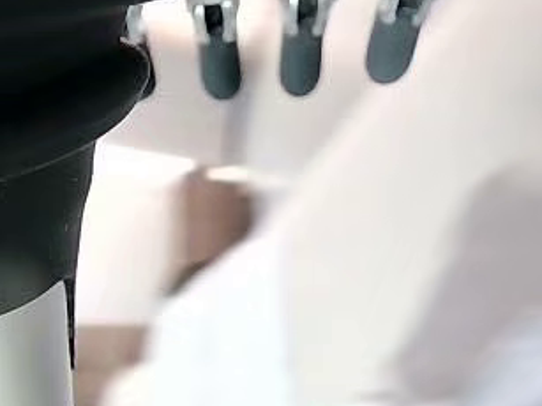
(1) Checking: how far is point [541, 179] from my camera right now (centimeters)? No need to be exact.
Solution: ~45 cm
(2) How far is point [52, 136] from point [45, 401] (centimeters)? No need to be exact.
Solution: ~4 cm
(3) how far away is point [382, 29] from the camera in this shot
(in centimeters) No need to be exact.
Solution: ~17 cm
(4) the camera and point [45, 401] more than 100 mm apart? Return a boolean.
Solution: false
